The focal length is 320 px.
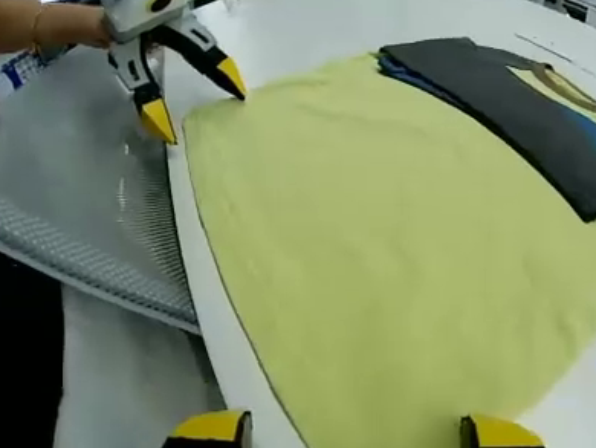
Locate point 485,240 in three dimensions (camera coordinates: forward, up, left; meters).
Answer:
(0.157, -0.007, -0.103)

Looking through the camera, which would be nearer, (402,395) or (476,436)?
(476,436)

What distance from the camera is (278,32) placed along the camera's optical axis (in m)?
0.520

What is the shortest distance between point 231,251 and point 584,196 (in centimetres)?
23.9

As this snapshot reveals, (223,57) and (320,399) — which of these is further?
(223,57)

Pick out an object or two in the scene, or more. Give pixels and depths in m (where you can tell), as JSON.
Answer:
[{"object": "grey mesh chair", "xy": [60, 210]}, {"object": "large yellow-green sheet", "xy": [411, 225], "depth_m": 0.174}]

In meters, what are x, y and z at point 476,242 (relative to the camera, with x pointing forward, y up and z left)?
(0.158, -0.008, -0.097)

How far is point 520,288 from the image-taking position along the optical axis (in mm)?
133

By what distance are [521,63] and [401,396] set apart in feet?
1.380

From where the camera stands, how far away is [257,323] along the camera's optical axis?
15.5cm

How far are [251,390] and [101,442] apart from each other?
3.80 inches

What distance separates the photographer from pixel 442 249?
159 mm

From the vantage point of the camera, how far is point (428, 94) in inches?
10.80

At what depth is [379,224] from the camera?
18.0 cm

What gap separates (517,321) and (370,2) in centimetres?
78.4

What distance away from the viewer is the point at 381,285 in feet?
0.505

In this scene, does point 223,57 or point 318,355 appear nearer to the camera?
point 318,355

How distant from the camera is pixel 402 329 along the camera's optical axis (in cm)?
13.6
